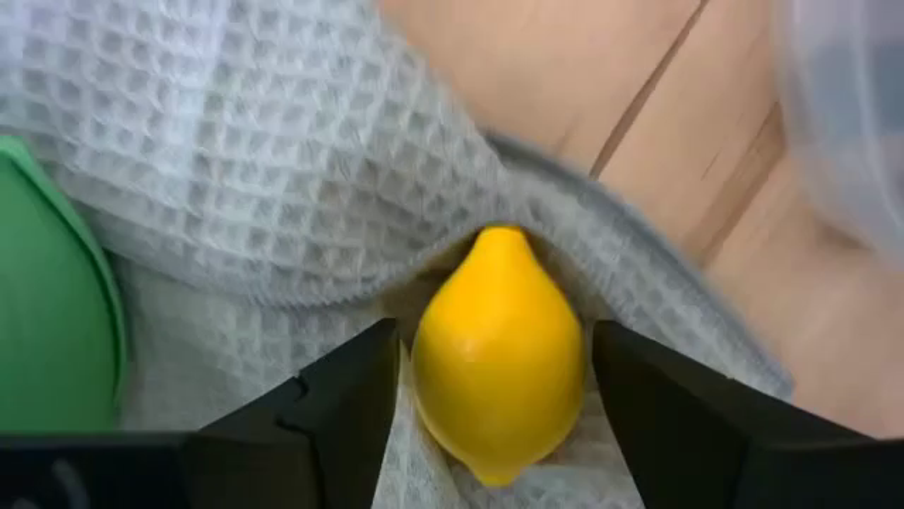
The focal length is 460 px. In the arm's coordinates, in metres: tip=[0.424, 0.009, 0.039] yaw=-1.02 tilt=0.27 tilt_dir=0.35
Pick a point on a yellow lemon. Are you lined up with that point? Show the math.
Yellow lemon: at (496, 352)
Spot straight below the gripper: (498, 338)
Error right in the picture ≈ -0.002 m
Error up in the picture ≈ -0.001 m
Picture right, in the arm's axes = (cos(yaw), sin(yaw)) = (cos(-1.02), sin(-1.02)) = (0.523, -0.852)
Picture up, in the arm's axes = (-sin(yaw), cos(yaw)) = (0.852, 0.523)
Move = error right * picture right + error up * picture up = -0.002 * (0.523, -0.852) + (-0.001) * (0.852, 0.523) = (-0.002, 0.001) m
Goal = tip + move = (0.424, 0.009) + (-0.002, 0.001) = (0.422, 0.010) m
Length of the move = sqrt((-0.002)^2 + 0.001^2) = 0.002 m
Lined up (within 0.02 m)? 0.002 < 0.02, so yes
